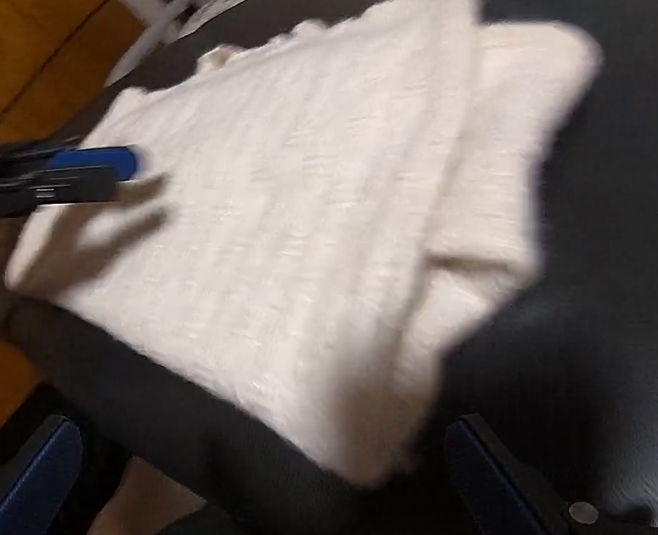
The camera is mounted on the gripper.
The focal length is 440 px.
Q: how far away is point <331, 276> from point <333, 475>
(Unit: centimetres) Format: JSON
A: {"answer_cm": 7.3}
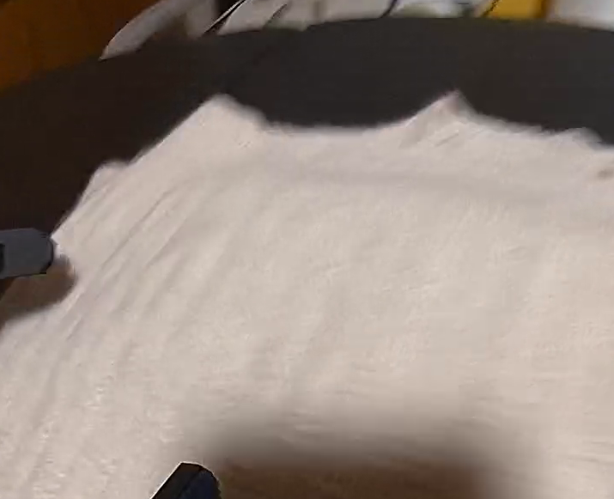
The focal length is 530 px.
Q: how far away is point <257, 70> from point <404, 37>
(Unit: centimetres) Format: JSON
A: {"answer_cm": 13.6}
